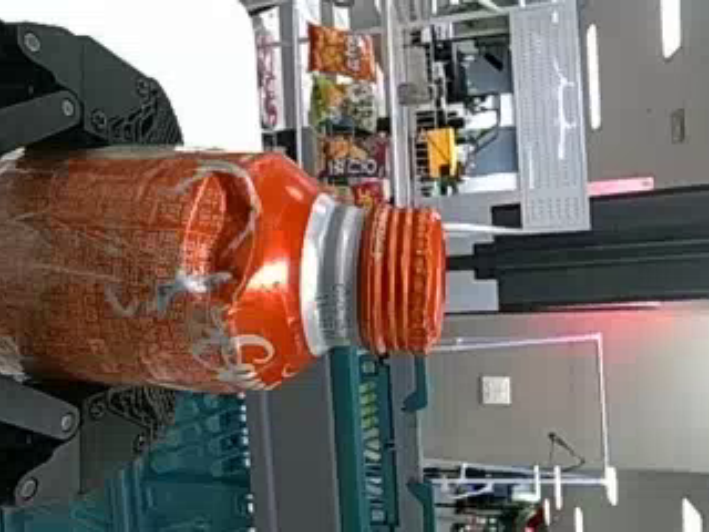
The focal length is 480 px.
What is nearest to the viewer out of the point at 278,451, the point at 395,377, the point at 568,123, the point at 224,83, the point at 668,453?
the point at 278,451

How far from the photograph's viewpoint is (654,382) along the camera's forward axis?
2.035 m

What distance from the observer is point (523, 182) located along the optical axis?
4.778ft

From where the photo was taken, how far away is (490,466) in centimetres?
221.3

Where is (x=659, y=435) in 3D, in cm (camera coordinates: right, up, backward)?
(131.5, -73.3, -203.7)

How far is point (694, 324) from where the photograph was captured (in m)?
1.988

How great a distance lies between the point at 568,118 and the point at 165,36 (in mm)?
1241

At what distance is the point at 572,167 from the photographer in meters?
1.419

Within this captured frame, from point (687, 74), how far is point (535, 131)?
305.8 centimetres

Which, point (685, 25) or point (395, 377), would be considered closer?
point (395, 377)

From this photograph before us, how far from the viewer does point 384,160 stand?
1539 mm

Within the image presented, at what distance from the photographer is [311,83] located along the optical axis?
1502 mm

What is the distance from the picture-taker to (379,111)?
1597 mm

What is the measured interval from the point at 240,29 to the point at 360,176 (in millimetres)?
871

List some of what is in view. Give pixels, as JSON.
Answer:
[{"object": "orange bottle", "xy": [134, 267]}]

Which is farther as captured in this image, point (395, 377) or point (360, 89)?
point (360, 89)

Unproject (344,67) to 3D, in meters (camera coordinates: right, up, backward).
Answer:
(-0.032, 0.632, -1.523)

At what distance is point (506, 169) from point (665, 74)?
4.185m
